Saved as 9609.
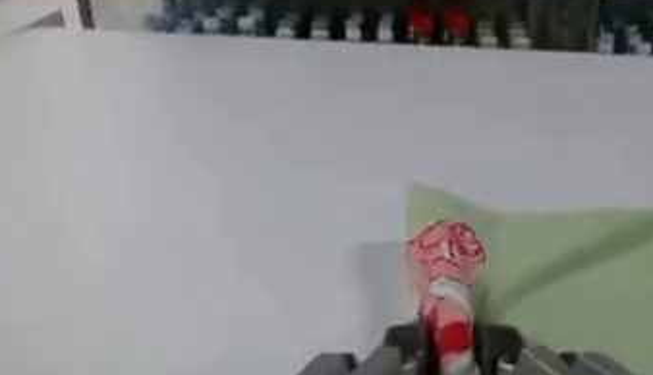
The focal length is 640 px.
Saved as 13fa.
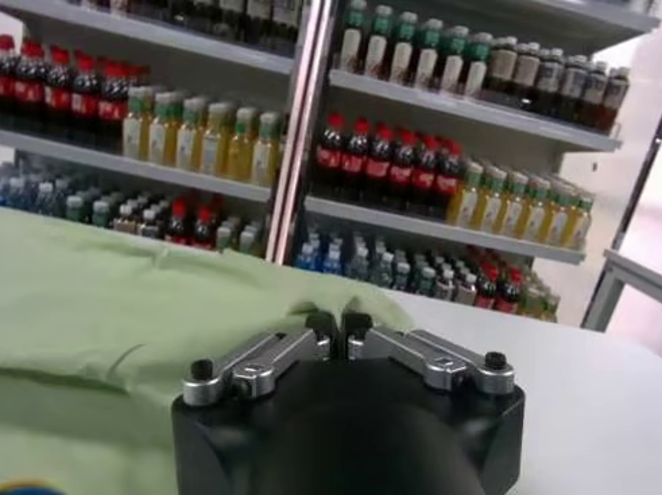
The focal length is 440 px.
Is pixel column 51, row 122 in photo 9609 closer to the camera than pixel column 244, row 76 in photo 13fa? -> Yes
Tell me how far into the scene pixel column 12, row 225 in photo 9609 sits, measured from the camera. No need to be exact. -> 32cm
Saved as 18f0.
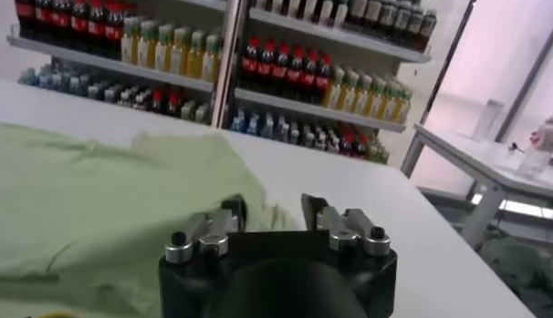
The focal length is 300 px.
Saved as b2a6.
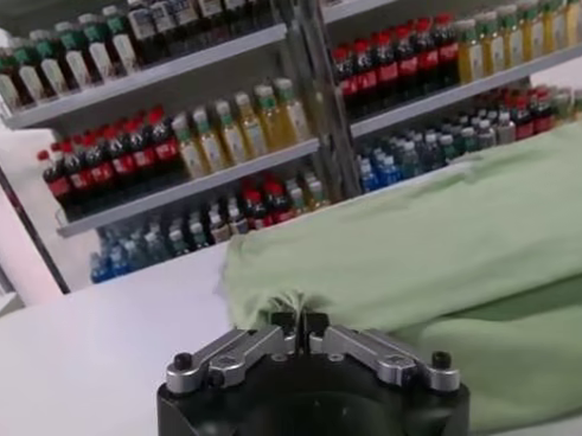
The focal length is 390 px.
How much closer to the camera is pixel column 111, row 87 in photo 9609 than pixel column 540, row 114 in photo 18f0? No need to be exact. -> 161cm
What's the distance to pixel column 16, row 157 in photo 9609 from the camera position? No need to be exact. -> 39cm
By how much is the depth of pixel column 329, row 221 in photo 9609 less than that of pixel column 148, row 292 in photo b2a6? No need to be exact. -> 13cm
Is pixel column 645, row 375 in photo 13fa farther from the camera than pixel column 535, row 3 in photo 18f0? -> No
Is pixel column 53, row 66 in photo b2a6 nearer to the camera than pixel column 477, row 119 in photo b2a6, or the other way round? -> Pixel column 53, row 66 in photo b2a6
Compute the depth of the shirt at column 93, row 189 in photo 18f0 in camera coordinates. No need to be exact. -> 37cm
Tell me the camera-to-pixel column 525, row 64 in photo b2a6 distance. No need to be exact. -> 129cm
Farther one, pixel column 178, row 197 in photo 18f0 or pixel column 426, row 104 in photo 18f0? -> Pixel column 426, row 104 in photo 18f0
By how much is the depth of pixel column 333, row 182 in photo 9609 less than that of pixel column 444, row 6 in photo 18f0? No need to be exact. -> 107cm
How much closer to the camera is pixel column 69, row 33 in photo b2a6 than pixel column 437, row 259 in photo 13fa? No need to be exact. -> 37cm
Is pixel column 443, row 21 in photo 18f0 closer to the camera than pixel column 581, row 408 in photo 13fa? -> No
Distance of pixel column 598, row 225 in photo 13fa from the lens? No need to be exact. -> 135cm
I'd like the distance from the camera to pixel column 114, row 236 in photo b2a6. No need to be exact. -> 144cm
